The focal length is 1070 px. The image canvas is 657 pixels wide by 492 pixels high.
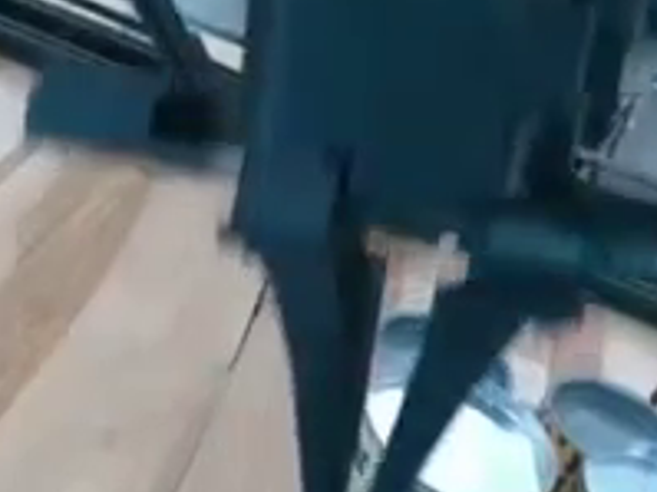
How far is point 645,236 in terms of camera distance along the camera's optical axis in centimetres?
22.8

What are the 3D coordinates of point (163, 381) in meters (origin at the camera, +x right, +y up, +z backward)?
(-0.087, -0.071, -0.553)

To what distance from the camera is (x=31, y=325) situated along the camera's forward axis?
1.810 ft

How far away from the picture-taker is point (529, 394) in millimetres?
659

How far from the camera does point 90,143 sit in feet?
0.82

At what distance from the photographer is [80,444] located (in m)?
0.49

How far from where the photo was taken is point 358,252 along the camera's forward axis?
0.24m

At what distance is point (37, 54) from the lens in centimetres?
79.0

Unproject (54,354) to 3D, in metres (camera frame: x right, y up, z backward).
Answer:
(-0.141, -0.056, -0.541)

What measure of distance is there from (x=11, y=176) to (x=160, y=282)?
4.84 inches

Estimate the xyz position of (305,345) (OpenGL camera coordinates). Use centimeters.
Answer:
(-0.6, -2.3, -24.4)

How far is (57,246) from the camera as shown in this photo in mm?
619

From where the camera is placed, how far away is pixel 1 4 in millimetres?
829
